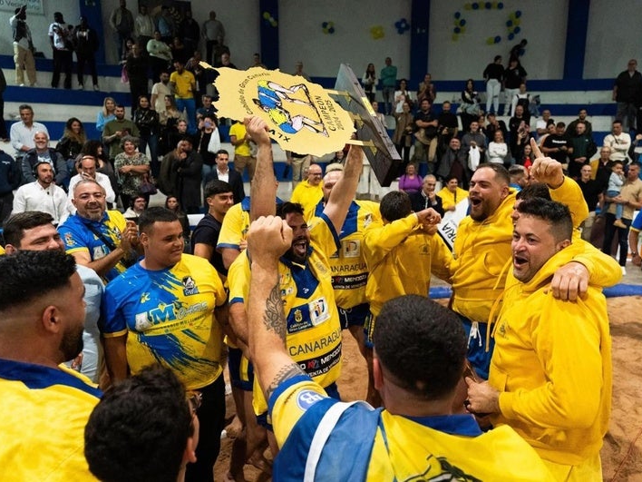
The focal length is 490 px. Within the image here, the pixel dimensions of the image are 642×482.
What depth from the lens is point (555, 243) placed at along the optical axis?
235 cm

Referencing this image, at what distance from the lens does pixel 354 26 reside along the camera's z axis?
57.6 ft

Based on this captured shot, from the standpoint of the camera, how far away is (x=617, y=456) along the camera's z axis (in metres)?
3.90

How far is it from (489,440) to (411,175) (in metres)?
9.24

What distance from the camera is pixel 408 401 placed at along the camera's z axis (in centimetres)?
131

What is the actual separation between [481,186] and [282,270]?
1.73 m

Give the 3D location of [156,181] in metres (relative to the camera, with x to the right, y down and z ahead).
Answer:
(-3.25, -1.18, 9.69)

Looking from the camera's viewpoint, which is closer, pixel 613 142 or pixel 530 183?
pixel 530 183

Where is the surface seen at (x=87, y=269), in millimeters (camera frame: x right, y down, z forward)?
(-1426, 172, 3001)

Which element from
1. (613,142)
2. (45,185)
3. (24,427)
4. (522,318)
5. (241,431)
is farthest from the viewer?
(613,142)

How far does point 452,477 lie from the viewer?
3.93 feet

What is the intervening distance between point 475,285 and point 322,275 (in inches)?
52.6

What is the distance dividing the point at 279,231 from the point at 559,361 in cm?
123

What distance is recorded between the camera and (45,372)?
1604 mm

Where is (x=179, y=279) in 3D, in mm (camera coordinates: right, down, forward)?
(-847, 227, 2928)

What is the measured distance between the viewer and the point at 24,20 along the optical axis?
11.8 metres

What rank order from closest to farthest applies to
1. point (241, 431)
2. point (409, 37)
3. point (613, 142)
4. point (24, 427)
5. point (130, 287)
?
1. point (24, 427)
2. point (130, 287)
3. point (241, 431)
4. point (613, 142)
5. point (409, 37)

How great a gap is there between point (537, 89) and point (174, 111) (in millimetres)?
12234

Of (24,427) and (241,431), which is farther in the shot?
(241,431)

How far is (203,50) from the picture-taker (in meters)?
15.2

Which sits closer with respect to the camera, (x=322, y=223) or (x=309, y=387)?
(x=309, y=387)

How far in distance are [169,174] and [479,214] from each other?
22.6 feet

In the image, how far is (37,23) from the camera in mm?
13801
